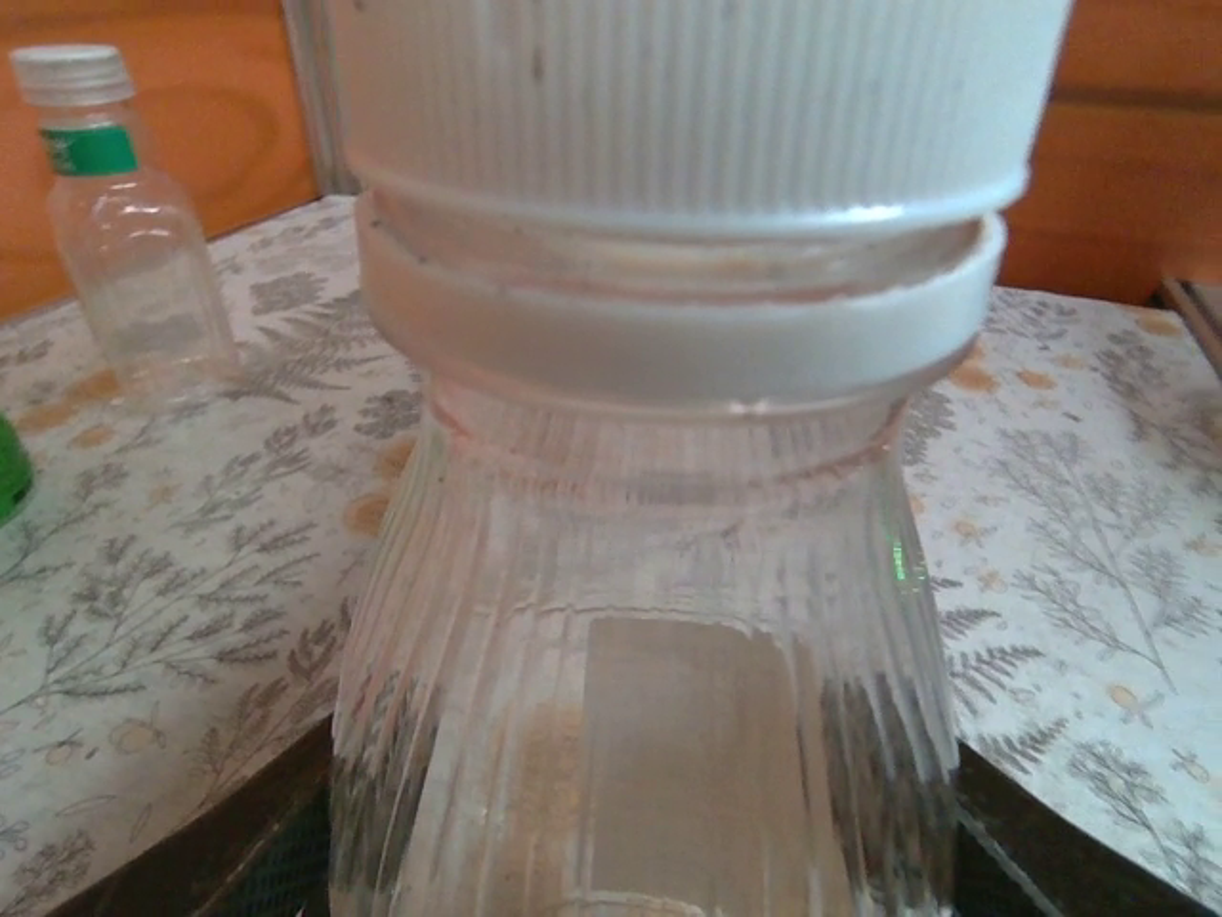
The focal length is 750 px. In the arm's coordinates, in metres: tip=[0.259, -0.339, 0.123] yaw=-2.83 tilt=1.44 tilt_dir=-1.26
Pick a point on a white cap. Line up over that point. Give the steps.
White cap: pixel (58, 75)
Spot straight below the gripper: below the image
Error right in the image ~ -0.228 m
Error up in the image ~ 0.272 m
Image right, in the arm's axes = (cos(yaw), sin(yaw)) = (cos(-2.83), sin(-2.83)) = (-0.952, -0.307)
Image up, in the arm's axes = (-sin(yaw), cos(yaw)) = (0.307, -0.952)
Move = error right * image right + error up * image up = -0.228 * (-0.952, -0.307) + 0.272 * (0.307, -0.952) = (0.301, -0.189) m
New position = tip + move = (0.259, -0.339) + (0.301, -0.189) = (0.560, -0.528) m
Length of the move = sqrt(0.301**2 + (-0.189)**2) = 0.355 m
Lined up before the move (within 0.02 m)? 0.355 >= 0.02, so no
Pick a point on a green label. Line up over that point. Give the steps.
Green label: pixel (83, 151)
Spot straight below the gripper: below the image
Error right in the image ~ -0.229 m
Error up in the image ~ 0.271 m
Image right, in the arm's axes = (cos(yaw), sin(yaw)) = (cos(-2.83), sin(-2.83)) = (-0.952, -0.307)
Image up, in the arm's axes = (-sin(yaw), cos(yaw)) = (0.307, -0.952)
Move = error right * image right + error up * image up = -0.229 * (-0.952, -0.307) + 0.271 * (0.307, -0.952) = (0.301, -0.188) m
New position = tip + move = (0.259, -0.339) + (0.301, -0.188) = (0.560, -0.527) m
Length of the move = sqrt(0.301**2 + (-0.188)**2) = 0.355 m
Lined up before the move (within 0.02 m)? 0.355 >= 0.02, so no
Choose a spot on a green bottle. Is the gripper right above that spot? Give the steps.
Green bottle: pixel (14, 463)
Spot straight below the gripper: below the image
Error right in the image ~ -0.252 m
Error up in the image ~ 0.192 m
Image right, in the arm's axes = (cos(yaw), sin(yaw)) = (cos(-2.83), sin(-2.83)) = (-0.952, -0.307)
Image up, in the arm's axes = (-sin(yaw), cos(yaw)) = (0.307, -0.952)
Move = error right * image right + error up * image up = -0.252 * (-0.952, -0.307) + 0.192 * (0.307, -0.952) = (0.299, -0.105) m
New position = tip + move = (0.259, -0.339) + (0.299, -0.105) = (0.558, -0.444) m
Length of the move = sqrt(0.299**2 + (-0.105)**2) = 0.317 m
Lined up (within 0.02 m)? 0.317 >= 0.02, so no
